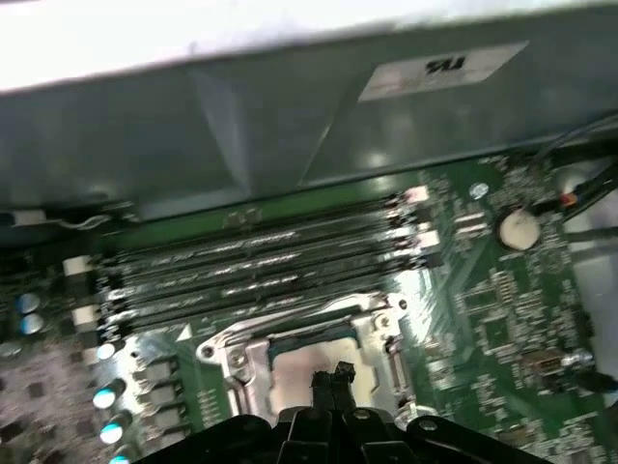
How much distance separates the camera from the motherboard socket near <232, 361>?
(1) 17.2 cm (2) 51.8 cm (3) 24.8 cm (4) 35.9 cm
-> 1
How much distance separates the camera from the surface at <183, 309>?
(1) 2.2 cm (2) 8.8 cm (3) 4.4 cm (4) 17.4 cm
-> 4
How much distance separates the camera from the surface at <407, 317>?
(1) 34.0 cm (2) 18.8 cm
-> 2
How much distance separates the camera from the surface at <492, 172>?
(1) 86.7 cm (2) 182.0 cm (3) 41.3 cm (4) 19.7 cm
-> 4
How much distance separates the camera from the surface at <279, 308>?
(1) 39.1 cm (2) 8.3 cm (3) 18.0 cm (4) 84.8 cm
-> 3
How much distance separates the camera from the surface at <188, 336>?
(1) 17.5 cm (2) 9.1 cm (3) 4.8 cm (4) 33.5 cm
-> 1
